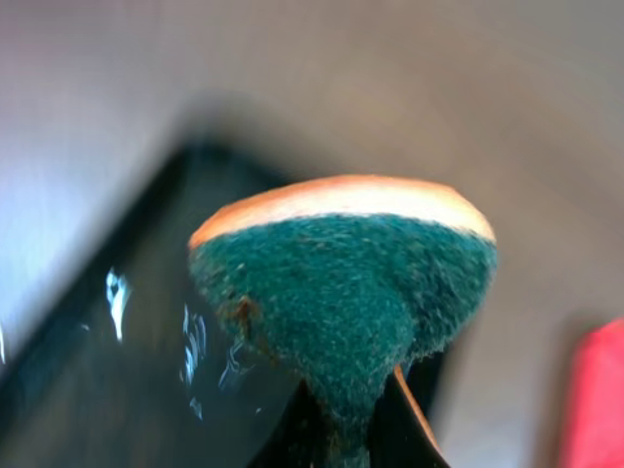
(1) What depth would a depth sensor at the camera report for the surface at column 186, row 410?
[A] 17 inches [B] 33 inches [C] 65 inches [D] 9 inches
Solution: D
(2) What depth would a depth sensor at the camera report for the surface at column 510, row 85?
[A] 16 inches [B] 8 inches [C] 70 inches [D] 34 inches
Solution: A
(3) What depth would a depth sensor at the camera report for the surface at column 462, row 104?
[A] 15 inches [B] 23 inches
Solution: A
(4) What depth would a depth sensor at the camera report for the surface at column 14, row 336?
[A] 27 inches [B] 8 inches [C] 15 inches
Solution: B
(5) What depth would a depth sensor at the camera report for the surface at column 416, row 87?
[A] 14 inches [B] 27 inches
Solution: A
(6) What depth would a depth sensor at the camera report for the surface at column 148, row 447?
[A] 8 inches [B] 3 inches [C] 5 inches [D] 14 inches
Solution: A
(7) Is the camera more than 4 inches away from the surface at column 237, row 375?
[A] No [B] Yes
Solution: B
